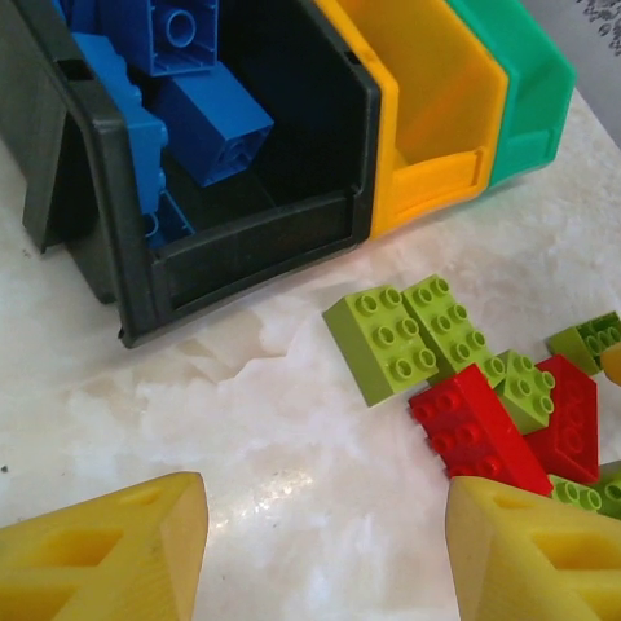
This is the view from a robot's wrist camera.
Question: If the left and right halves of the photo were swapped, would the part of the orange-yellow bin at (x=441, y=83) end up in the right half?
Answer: no

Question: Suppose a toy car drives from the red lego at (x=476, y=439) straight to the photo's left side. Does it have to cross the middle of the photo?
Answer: yes

